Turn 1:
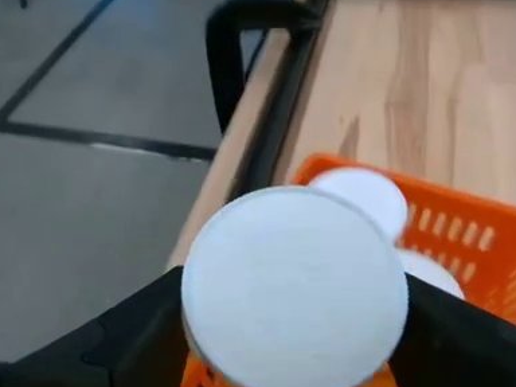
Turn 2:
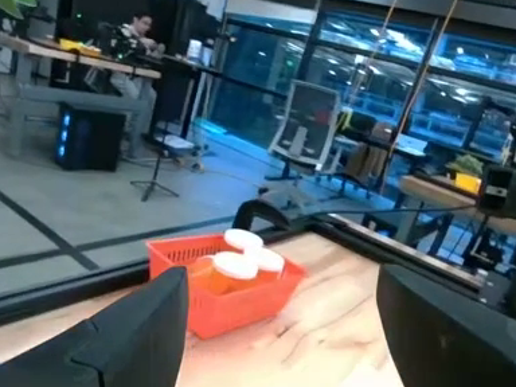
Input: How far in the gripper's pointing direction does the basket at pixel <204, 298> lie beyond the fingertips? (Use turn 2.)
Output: 24.4 cm
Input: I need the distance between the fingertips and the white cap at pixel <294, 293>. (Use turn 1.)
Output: 2.7 cm
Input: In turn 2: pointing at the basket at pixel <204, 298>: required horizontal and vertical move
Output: 5.0 cm to the left; 15.3 cm down
